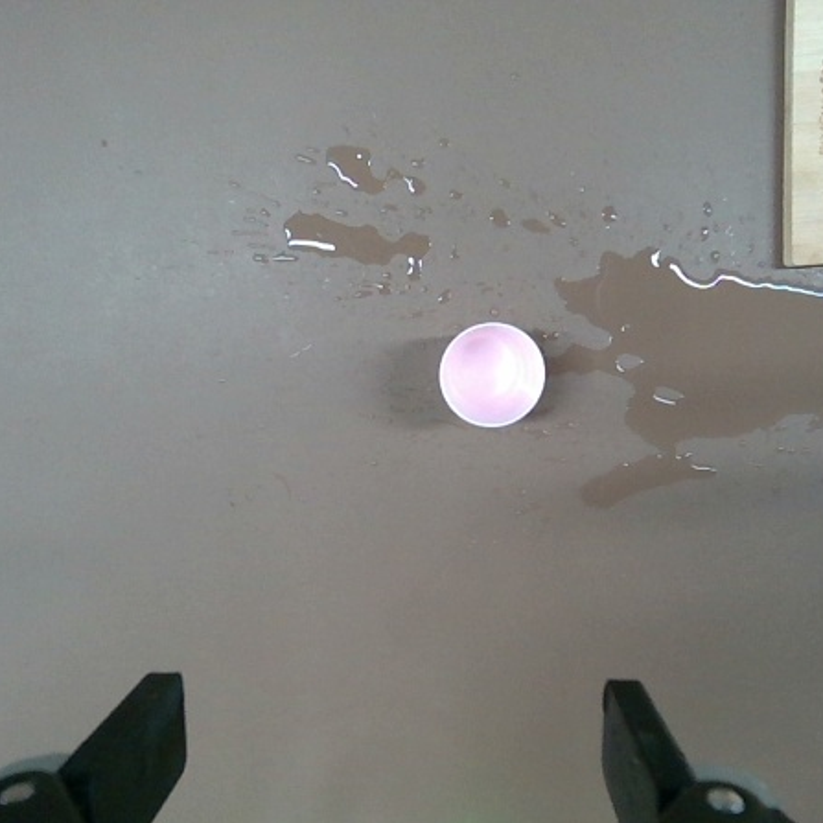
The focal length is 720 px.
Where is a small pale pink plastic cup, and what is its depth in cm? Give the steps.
Location: (494, 367)
Edges: (440, 374), (544, 374)
Size in the image = 544 − 440 = 104 px
Actual size ≈ 7.8 cm
Depth = focal length × actual size / size in the image = 720 × 7.8 / 104 = 54.0 cm
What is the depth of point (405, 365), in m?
0.602
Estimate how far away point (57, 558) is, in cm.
63.0
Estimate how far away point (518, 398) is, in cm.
54.6
